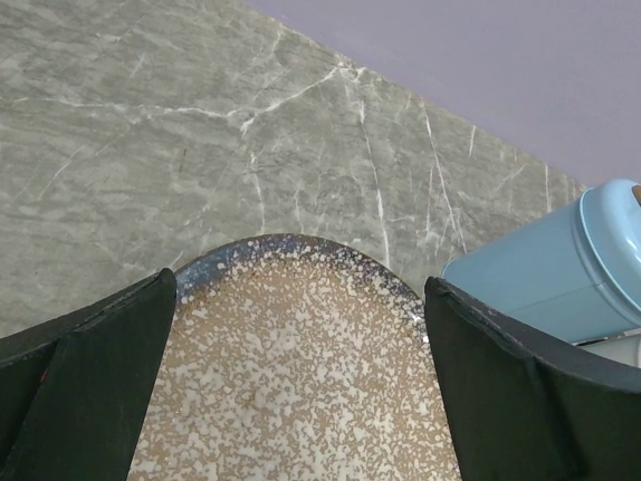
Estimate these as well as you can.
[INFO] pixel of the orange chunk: no orange chunk in view
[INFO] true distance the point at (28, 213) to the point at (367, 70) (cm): 37.7
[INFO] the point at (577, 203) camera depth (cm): 32.4
